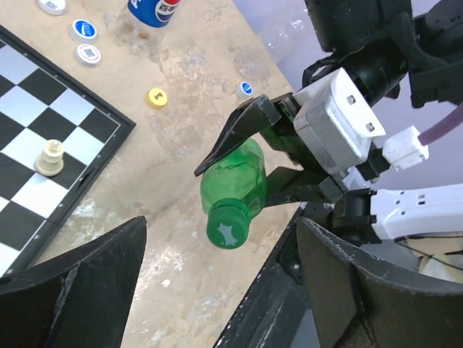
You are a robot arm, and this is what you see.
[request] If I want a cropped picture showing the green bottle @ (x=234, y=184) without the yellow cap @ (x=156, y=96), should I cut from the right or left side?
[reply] left
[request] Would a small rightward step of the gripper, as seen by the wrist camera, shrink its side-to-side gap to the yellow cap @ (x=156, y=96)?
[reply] no
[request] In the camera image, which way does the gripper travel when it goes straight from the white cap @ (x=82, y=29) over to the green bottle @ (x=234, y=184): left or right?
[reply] right
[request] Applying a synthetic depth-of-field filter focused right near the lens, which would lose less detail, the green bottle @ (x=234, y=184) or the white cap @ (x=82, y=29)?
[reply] the green bottle
